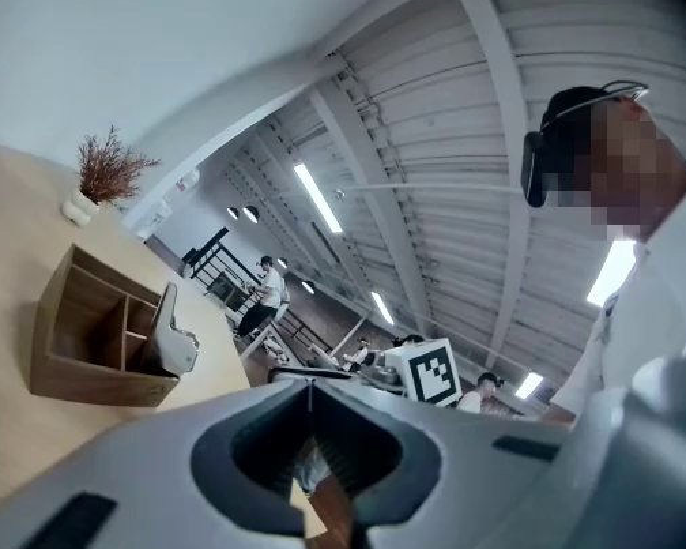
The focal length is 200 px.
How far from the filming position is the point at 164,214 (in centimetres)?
130.1

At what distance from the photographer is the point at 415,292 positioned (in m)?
3.218

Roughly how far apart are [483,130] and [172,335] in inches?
82.48

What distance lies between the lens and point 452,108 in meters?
1.299

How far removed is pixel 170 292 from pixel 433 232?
267.6 cm

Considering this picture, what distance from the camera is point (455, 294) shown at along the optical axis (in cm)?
296.5

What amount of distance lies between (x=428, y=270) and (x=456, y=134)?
1930 millimetres

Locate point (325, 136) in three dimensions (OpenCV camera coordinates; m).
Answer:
(-0.166, -1.649, 2.202)

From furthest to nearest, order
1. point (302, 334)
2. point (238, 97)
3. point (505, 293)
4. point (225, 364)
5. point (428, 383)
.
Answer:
point (302, 334) > point (505, 293) > point (238, 97) > point (225, 364) > point (428, 383)

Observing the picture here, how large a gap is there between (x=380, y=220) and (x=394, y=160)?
710 mm

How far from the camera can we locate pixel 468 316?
308.8 cm

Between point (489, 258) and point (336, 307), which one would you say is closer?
point (489, 258)

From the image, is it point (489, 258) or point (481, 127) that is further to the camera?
point (489, 258)

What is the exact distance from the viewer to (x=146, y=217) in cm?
109.7

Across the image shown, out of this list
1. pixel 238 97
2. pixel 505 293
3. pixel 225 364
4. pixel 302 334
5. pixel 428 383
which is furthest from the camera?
pixel 302 334

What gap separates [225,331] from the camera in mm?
694

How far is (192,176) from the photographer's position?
4.318 feet

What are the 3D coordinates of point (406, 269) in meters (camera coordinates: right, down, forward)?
(0.912, -0.079, 2.941)

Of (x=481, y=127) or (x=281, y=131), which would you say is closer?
(x=481, y=127)

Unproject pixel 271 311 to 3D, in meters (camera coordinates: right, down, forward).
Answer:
(-0.962, 0.502, 2.645)

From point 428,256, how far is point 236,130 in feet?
8.681

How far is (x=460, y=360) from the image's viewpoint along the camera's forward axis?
3.397 metres

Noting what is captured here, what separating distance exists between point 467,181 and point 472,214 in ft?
1.180
